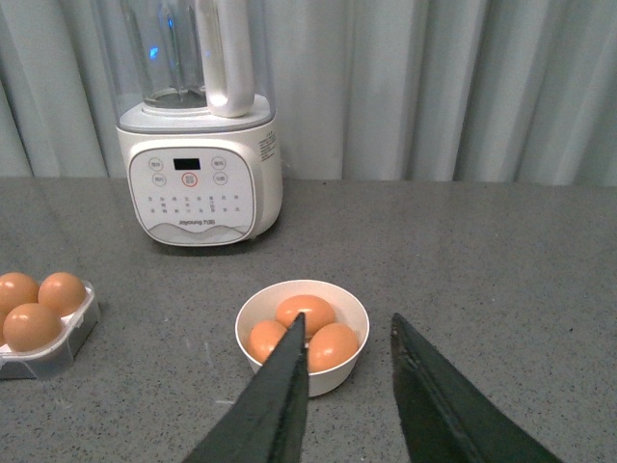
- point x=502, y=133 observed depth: 27.7 in
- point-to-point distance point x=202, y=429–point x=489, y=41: 28.1 in
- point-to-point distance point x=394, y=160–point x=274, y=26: 12.4 in
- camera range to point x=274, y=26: 24.2 in
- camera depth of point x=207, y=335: 15.5 in
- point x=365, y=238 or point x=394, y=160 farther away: point x=394, y=160
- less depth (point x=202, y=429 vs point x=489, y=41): point x=202, y=429
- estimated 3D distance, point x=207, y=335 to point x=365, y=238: 10.4 in
